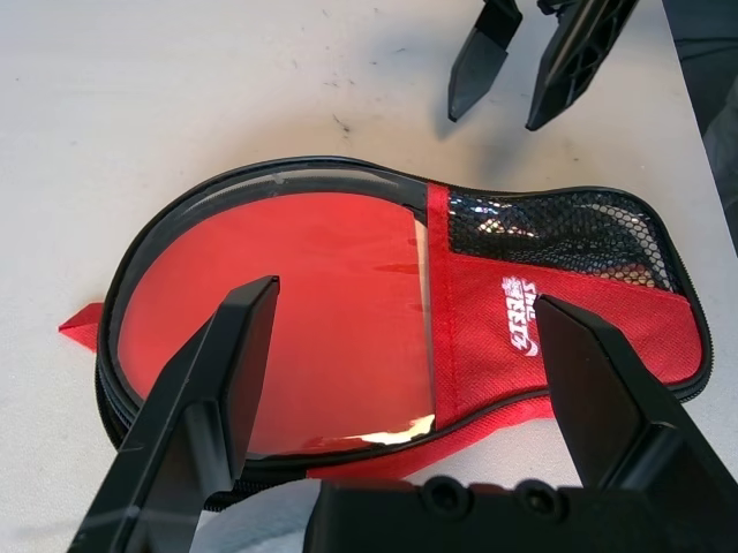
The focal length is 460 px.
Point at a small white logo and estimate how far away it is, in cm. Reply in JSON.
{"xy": [521, 293], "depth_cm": 21.4}
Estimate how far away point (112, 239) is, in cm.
26.7
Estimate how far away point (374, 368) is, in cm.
20.8
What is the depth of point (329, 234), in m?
0.24
